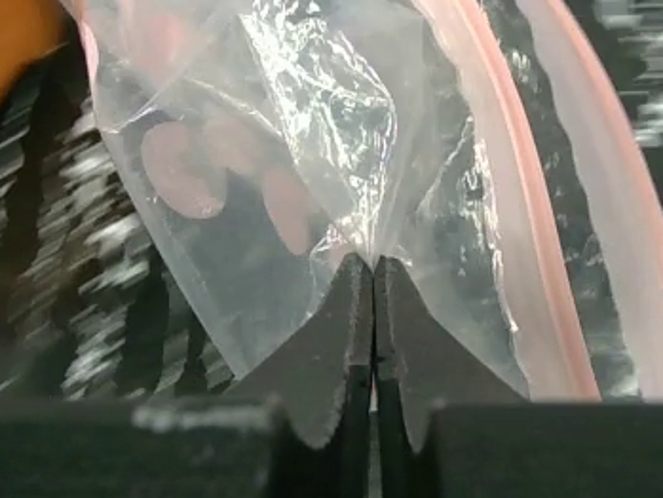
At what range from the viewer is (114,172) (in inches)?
19.15

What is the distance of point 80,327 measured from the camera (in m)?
0.462

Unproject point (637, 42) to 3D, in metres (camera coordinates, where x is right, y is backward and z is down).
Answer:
(0.192, -0.443, -0.129)

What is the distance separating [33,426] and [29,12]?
1.665ft

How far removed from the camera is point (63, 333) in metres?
0.462

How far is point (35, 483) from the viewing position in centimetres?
3.4

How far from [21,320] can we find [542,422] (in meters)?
0.480

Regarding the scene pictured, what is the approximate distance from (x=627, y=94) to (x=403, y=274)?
0.361 m

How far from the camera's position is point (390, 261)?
0.142 m

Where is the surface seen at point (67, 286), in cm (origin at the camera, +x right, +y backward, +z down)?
(-16.1, -47.1, 2.2)

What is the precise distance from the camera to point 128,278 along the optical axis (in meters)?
0.465

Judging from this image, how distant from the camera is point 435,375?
0.089 m

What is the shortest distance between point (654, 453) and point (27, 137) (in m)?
0.528

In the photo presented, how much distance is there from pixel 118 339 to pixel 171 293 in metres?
0.040

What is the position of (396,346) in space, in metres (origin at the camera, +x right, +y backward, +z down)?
(0.009, -0.098, 0.013)

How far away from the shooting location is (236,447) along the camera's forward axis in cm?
3.6

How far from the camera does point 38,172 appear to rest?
497 millimetres

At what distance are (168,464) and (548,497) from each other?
0.054 feet
